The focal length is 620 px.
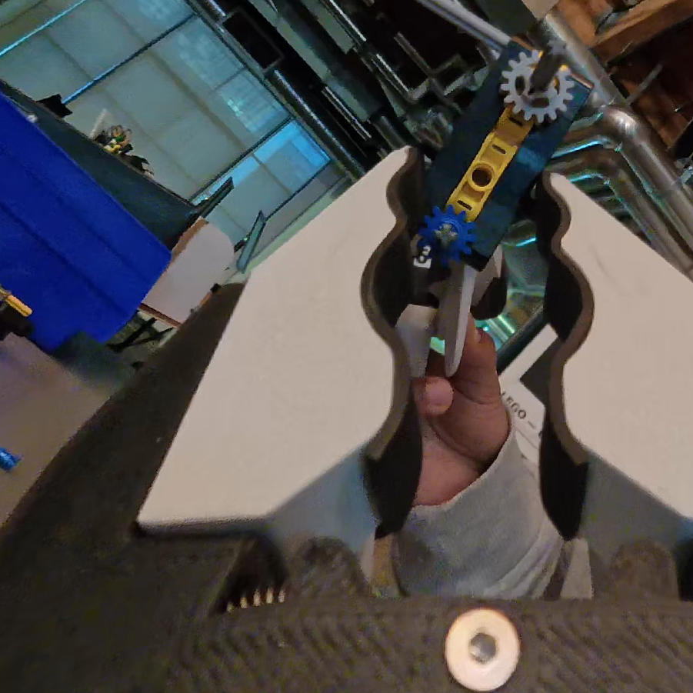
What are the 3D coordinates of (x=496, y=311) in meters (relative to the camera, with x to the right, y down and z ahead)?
(0.077, -0.018, 0.304)

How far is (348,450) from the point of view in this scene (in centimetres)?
7.5

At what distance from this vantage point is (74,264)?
19.21 inches

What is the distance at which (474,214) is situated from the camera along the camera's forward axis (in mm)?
139

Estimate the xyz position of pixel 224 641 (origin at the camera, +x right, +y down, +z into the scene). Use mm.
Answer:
(-8, 23, 60)

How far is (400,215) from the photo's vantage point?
110 mm

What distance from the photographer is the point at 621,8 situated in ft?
9.725

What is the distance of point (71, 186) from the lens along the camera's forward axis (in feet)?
1.553

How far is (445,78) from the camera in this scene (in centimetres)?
412.4

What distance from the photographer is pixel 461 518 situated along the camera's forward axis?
31.5 cm

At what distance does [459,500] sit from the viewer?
1.019ft
